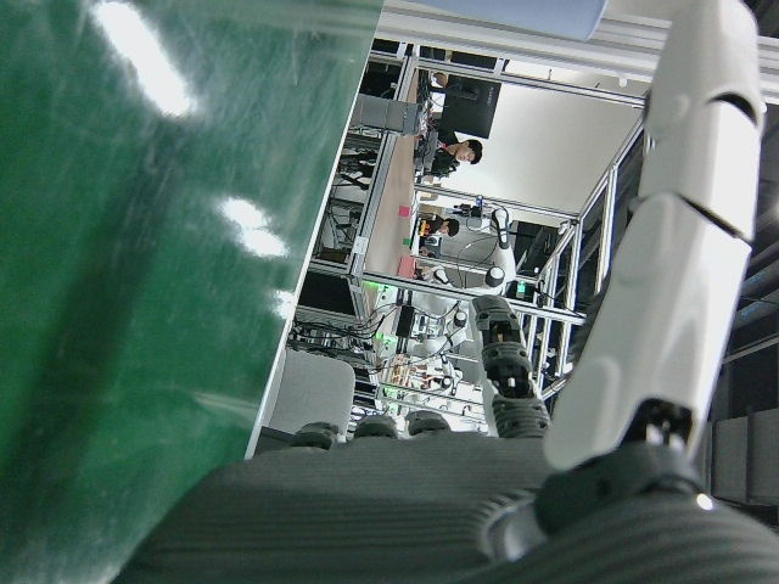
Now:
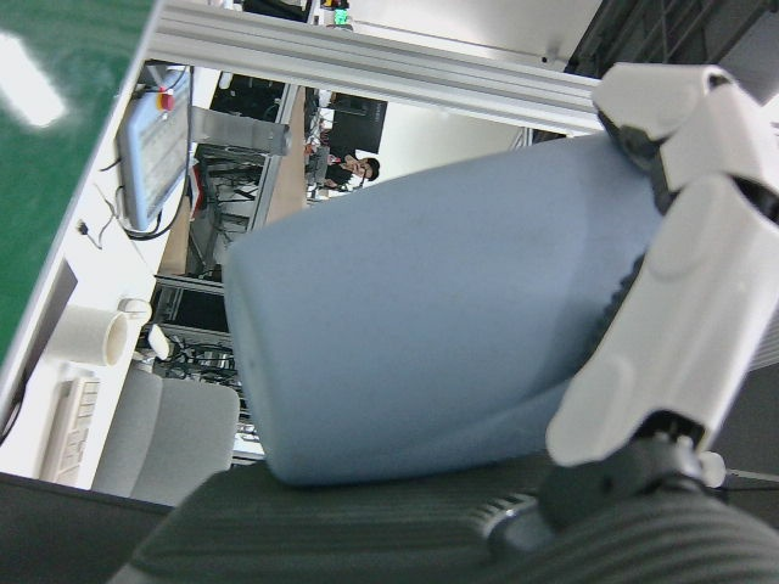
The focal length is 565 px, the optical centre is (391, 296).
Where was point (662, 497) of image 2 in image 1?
on the gripper
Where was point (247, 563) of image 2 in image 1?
on the gripper
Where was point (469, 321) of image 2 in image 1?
out of view
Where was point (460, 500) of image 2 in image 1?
on the gripper
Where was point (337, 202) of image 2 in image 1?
moved
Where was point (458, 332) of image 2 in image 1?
out of view
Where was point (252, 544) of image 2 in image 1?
on the gripper
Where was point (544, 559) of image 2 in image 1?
on the gripper
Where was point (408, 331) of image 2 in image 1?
out of view
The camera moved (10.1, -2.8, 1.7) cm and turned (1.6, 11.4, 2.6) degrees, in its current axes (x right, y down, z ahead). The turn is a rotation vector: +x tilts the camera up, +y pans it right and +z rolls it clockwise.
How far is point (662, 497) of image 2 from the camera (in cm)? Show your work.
Same point in image 1: it moves with the camera, so can't triangulate
Depth by eye ≈ 7.4 cm
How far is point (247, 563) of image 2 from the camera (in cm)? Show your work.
Same point in image 1: it moves with the camera, so can't triangulate
Depth by eye ≈ 8.4 cm
